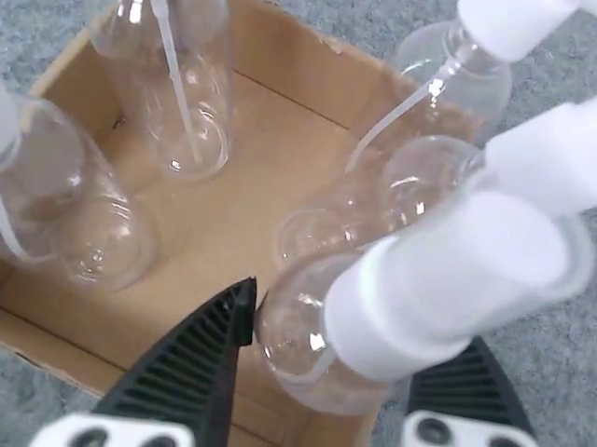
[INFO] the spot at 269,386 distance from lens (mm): 217
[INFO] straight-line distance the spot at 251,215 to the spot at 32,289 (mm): 119
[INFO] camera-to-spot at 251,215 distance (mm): 246
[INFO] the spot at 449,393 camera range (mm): 89
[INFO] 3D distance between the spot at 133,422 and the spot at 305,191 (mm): 191
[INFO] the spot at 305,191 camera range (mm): 257
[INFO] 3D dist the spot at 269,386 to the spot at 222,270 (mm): 66
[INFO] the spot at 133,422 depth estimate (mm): 76
